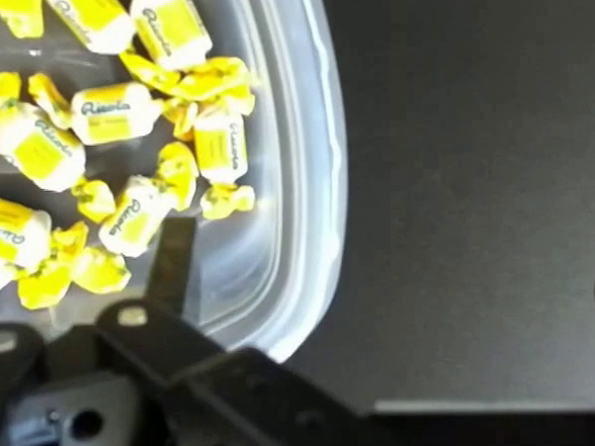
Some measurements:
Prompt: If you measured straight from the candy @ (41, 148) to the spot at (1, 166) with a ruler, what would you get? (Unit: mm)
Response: 20 millimetres

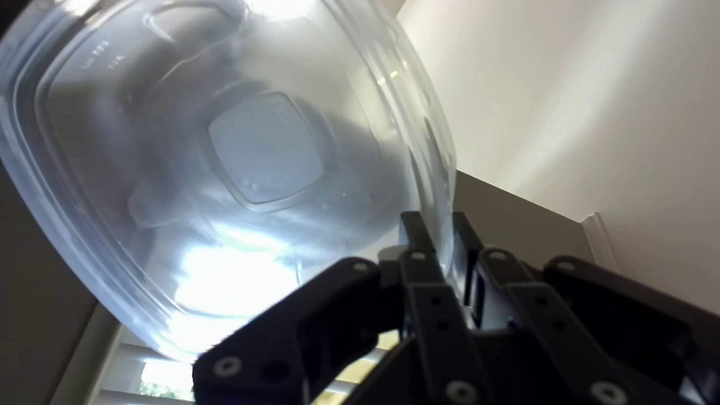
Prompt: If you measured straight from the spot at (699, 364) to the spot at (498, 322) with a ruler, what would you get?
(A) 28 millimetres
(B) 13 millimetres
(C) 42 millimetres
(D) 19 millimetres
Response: C

